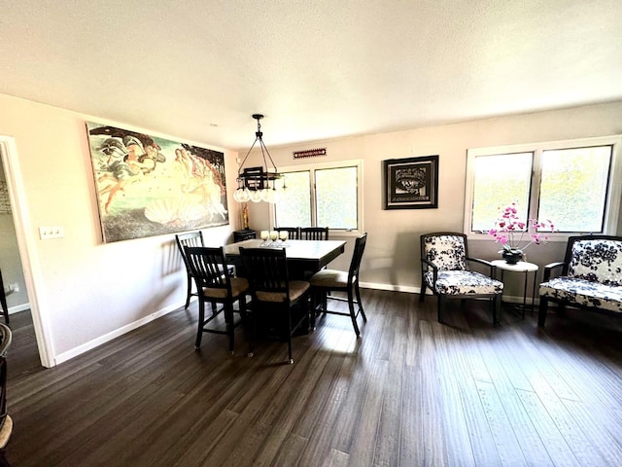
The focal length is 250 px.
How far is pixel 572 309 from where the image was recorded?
309 centimetres

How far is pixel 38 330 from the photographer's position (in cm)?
228

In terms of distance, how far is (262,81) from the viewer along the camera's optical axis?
198 cm

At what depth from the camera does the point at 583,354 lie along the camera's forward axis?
2.22 m

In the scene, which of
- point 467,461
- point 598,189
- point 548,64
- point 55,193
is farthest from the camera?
point 598,189

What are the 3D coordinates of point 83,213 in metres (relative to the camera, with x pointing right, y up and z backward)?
(-2.29, 0.20, -2.54)

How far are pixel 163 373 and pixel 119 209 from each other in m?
1.82

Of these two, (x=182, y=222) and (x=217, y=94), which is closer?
(x=217, y=94)

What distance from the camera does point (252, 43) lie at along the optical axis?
4.95 ft

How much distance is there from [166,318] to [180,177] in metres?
1.89

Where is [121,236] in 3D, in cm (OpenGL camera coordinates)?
(-214, -4, -286)

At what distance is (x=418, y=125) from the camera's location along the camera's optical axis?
132 inches

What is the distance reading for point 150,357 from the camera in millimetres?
2422

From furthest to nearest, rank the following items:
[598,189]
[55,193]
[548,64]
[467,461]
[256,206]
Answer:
1. [256,206]
2. [598,189]
3. [55,193]
4. [548,64]
5. [467,461]

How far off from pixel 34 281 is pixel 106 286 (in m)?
0.59

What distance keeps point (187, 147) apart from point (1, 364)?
3.20 metres

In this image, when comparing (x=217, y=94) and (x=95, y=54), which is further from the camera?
(x=217, y=94)

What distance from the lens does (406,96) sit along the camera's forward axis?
2387 mm

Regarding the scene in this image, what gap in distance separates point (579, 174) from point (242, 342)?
430 cm

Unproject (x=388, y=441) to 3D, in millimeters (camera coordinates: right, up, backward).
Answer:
(456, -1225, -1493)

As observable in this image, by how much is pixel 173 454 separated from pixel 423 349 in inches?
81.8

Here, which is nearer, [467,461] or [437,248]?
[467,461]

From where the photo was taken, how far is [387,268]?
12.9 feet
